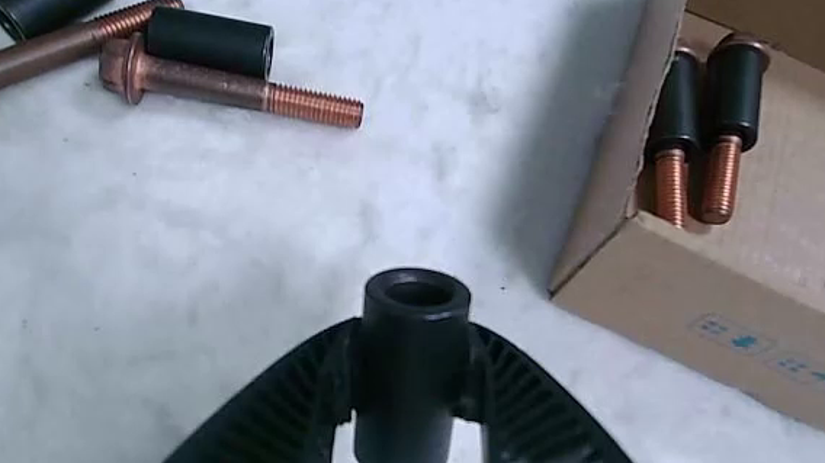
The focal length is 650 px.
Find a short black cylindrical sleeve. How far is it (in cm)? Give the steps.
Position in the image: (410, 428)
Edge pixels: (357, 368), (458, 381)
Apparent span = sqrt((458 - 357)^2 + (381 - 368)^2) = 102 px
Physical span ≈ 1.9 cm
Distance from the camera = focal length * physical span / apparent span = 650 * 1.9 / 102 = 12.1 cm
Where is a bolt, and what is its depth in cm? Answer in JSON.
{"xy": [64, 39], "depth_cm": 18.5}
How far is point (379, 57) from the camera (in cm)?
22.4
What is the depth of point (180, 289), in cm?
17.2
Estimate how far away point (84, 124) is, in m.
0.190
